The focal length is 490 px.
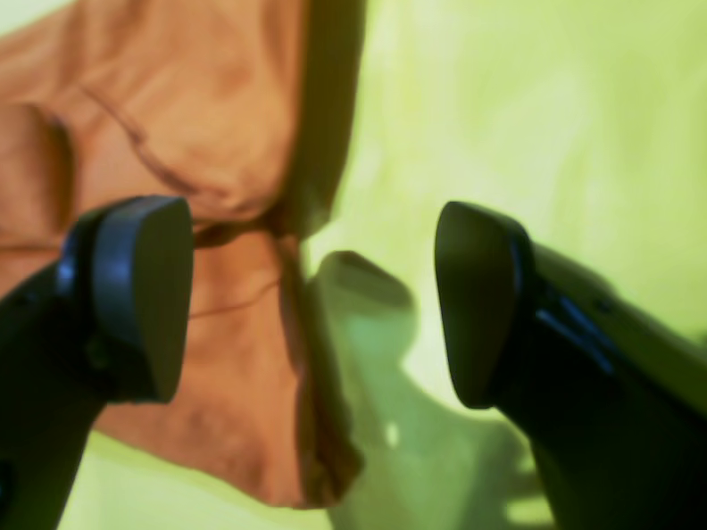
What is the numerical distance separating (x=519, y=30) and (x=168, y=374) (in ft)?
0.478

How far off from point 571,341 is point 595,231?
0.086 metres

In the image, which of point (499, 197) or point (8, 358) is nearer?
point (8, 358)

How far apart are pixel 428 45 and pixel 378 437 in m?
0.131

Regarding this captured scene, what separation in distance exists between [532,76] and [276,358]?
0.122m

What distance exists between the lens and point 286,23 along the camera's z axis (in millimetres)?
162

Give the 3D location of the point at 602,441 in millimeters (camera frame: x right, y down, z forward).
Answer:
(33, 24, 69)

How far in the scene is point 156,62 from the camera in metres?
0.183

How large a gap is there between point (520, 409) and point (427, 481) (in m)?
0.085

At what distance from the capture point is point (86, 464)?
191mm

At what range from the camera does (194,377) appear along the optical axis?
0.175m

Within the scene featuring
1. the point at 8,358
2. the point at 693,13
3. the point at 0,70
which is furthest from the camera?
the point at 0,70

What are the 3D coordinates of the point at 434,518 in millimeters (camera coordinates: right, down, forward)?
(25, 79, 157)

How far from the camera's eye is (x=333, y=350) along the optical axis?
16.7 cm

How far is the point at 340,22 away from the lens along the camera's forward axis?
0.171 m

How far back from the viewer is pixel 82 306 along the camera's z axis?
2.95 inches

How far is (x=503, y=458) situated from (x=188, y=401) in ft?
0.355

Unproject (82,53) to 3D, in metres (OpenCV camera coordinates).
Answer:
(-0.112, -0.087, 0.190)

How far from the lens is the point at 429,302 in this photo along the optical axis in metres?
0.161

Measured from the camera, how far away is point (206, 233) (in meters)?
0.174

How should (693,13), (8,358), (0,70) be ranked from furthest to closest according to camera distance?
(0,70)
(693,13)
(8,358)

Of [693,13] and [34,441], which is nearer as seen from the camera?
[34,441]
